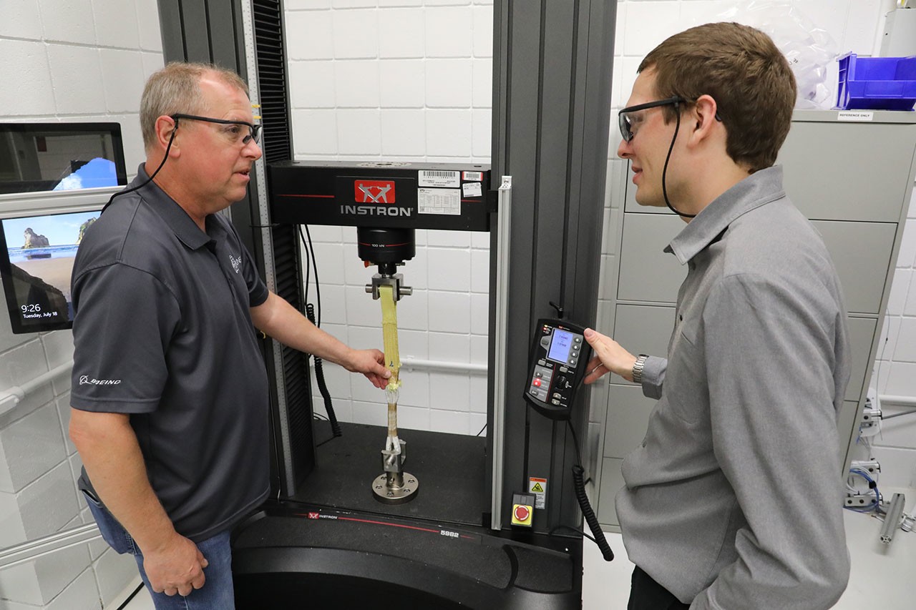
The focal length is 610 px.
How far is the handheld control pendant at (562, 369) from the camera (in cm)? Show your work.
Endpoints: (568, 321), (544, 416)
Physical size ≈ 23.8 cm
Size in pixels = √((568 − 544)² + (416 − 321)²) = 98 px
Distance from the camera = focal length × physical size / size in pixels = 610 × 23.8 / 98 = 148.1 cm
